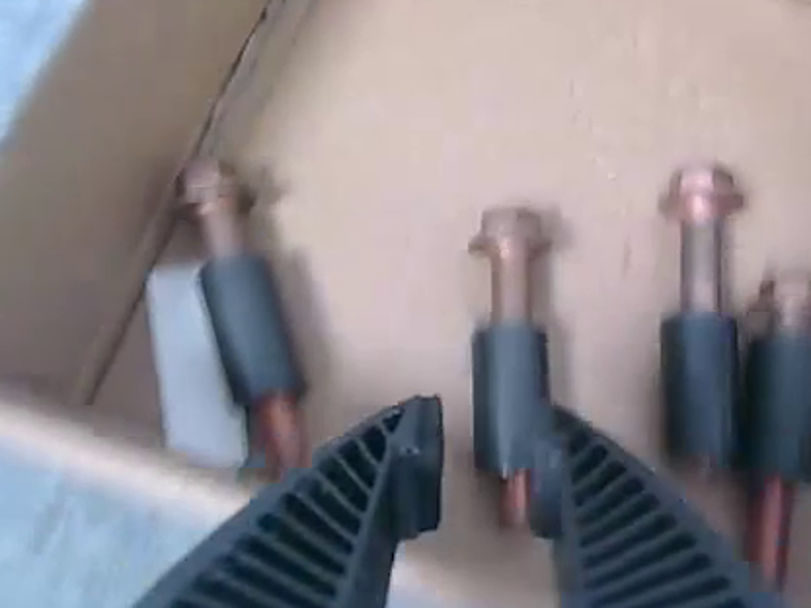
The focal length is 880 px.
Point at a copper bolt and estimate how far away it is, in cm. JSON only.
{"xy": [700, 197], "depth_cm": 21.3}
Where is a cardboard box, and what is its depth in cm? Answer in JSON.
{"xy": [427, 18], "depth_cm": 23.8}
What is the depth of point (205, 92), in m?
0.212
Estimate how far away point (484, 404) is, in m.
0.200
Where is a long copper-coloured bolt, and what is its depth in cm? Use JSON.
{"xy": [509, 240], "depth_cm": 21.0}
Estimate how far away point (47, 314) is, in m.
0.177
